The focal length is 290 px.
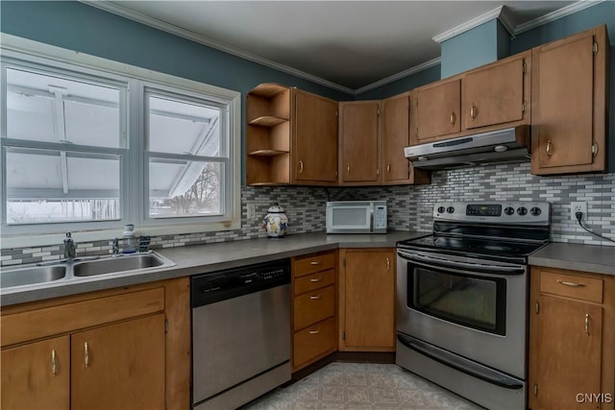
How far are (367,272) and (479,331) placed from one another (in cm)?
80

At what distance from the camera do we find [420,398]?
1.88m

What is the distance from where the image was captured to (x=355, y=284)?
2289mm

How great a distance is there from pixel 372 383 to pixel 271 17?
2670 mm

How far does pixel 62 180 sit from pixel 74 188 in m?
0.08

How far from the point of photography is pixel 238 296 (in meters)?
1.73

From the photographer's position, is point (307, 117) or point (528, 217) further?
point (307, 117)

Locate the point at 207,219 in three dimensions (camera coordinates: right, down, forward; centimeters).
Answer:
(-81, 12, 236)

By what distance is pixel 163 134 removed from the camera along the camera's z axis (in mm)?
2188

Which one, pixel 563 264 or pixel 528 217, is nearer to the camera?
pixel 563 264

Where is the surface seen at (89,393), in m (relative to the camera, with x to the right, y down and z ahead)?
(-0.96, 0.83, 1.29)

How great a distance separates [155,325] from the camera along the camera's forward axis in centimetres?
146

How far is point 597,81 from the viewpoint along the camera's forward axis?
167 centimetres

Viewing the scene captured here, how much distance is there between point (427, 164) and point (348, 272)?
3.57 feet

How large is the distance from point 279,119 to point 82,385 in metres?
2.04

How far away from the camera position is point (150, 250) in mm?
2014

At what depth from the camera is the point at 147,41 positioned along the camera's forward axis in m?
2.05

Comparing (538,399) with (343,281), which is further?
(343,281)

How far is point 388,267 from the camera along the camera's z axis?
2254 millimetres

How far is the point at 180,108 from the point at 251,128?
0.58m

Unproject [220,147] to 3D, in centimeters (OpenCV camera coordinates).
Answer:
(-74, -49, 247)
